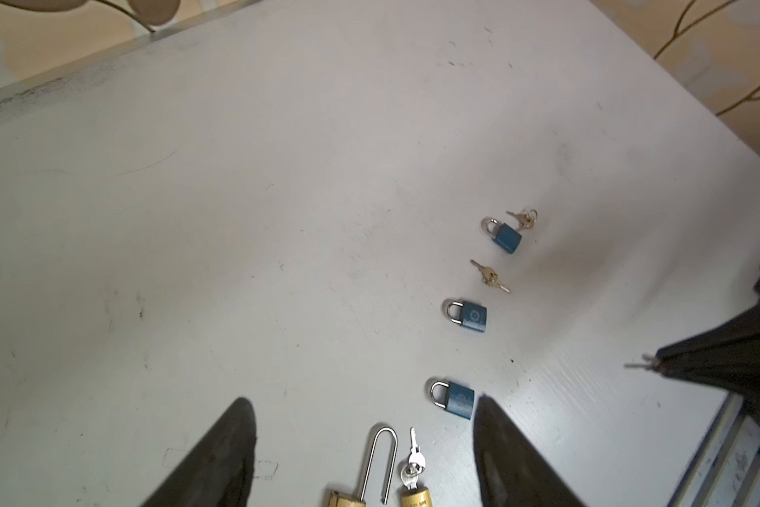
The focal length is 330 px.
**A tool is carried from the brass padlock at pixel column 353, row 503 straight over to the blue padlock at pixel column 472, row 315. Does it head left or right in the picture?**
Right

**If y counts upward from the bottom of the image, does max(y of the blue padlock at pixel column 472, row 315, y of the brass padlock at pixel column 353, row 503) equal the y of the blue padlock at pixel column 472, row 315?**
Yes

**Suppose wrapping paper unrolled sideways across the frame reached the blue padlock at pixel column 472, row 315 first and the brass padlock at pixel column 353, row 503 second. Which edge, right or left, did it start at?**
Right

